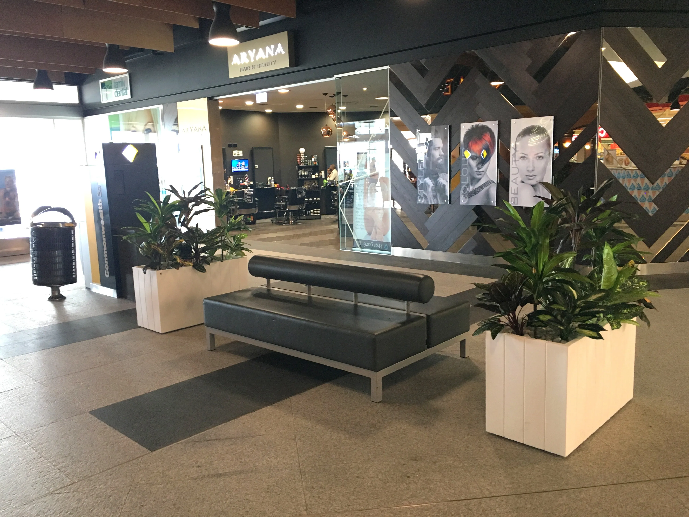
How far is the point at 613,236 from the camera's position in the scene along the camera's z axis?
623cm

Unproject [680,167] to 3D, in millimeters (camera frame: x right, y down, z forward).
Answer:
(3963, -1073, 6504)

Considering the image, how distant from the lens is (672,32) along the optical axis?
6328 millimetres

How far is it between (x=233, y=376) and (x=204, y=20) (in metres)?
7.92

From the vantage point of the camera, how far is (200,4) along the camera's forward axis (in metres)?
8.07

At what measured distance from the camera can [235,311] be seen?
4.05 meters

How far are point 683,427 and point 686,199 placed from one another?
454cm

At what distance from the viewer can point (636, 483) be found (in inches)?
94.9

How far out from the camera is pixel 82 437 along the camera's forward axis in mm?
3051

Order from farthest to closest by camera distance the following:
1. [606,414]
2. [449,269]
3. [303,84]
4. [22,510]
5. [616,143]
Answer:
1. [303,84]
2. [449,269]
3. [616,143]
4. [606,414]
5. [22,510]

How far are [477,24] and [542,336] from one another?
5271 mm

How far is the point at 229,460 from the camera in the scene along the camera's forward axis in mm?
2727

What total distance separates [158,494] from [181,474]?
0.17 meters

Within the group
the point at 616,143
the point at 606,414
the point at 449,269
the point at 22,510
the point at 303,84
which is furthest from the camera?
the point at 303,84

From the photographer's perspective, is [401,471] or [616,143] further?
[616,143]

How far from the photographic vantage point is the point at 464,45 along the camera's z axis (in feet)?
23.2

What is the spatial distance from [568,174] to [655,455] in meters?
4.49

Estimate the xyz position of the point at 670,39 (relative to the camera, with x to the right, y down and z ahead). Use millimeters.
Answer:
(3746, -2509, 6328)

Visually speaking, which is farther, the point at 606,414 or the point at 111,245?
the point at 111,245

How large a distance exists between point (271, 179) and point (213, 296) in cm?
1372

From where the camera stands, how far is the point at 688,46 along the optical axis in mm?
6340

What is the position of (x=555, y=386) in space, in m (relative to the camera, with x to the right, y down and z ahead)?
(0.99, 0.60, 2.59)

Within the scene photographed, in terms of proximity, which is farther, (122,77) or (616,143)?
(122,77)
